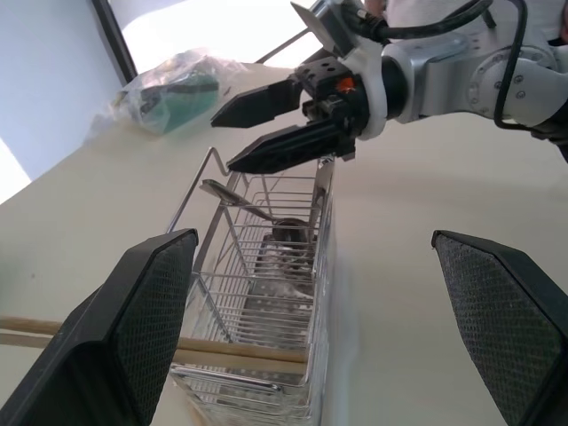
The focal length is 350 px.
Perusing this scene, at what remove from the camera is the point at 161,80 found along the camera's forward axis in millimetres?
590

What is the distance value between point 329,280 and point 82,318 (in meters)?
0.292

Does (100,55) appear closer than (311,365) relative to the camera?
No

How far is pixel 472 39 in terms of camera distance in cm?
23.1

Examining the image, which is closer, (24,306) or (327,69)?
(327,69)

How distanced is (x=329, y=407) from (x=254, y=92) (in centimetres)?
25.1

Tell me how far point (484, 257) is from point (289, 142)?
6.11 inches

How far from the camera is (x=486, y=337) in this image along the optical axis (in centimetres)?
7.7

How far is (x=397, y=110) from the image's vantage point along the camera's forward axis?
25.1 cm

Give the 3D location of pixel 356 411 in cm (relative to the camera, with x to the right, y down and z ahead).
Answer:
(5.6, 15.0, 26.8)

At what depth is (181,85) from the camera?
59.3 centimetres

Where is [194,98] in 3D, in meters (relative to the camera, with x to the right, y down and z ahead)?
(-0.157, -0.209, 0.616)

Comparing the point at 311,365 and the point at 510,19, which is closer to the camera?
the point at 311,365

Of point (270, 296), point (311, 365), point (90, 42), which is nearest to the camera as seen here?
point (311, 365)

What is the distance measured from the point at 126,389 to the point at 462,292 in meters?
0.079

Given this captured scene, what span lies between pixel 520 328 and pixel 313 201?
0.172 m

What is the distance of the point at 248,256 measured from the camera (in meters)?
0.362

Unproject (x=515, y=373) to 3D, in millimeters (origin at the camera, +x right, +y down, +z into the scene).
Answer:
(45, 31, 68)

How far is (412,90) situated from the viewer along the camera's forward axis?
0.791 ft

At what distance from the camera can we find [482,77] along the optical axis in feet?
0.773

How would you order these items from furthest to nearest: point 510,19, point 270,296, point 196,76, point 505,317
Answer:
1. point 196,76
2. point 270,296
3. point 510,19
4. point 505,317

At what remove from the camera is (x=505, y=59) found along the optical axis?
226mm

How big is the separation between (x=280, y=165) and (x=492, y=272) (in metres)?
0.163
